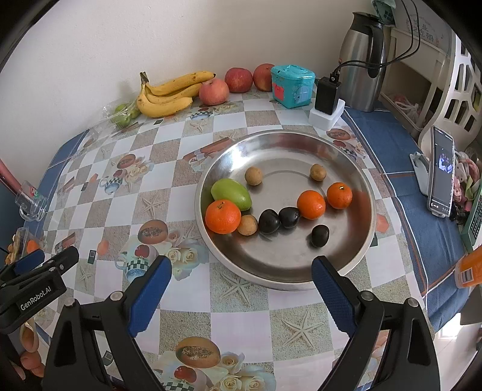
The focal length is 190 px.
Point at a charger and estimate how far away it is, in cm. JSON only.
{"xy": [327, 102], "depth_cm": 27.8}
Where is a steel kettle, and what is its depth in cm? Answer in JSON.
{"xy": [355, 82], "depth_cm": 31.6}
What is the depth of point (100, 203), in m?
0.29
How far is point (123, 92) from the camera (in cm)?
43.8
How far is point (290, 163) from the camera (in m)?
0.28
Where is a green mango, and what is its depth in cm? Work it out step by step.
Position in the image: (230, 190)
Edge pixels: (212, 185), (251, 201)
Size in pixels = √((251 − 212)² + (201 − 185)²) = 42 px
True size ≈ 5.4 cm
Distance = focal length × true size / size in pixels = 190 × 5.4 / 42 = 24.4 cm
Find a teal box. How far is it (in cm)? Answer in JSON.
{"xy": [292, 86], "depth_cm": 30.8}
